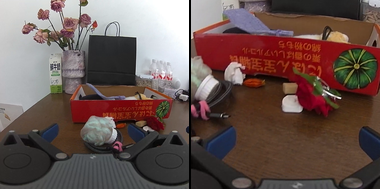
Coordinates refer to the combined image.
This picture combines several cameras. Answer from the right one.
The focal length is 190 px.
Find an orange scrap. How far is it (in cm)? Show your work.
Position in the image: (254, 82)
Edges: (243, 82), (265, 83)
Apparent size = √((265 − 243)² + (83 − 82)²) = 22 px
Physical size ≈ 3.5 cm
Depth = focal length × physical size / apparent size = 190 × 3.5 / 22 = 30.2 cm
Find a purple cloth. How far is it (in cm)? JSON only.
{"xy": [249, 22], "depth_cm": 35.2}
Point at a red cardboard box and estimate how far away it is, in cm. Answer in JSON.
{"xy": [290, 54], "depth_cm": 26.1}
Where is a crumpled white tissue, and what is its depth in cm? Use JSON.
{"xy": [234, 72], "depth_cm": 28.4}
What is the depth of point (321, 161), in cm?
17.5
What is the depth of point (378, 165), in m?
0.07
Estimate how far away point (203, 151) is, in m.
0.07
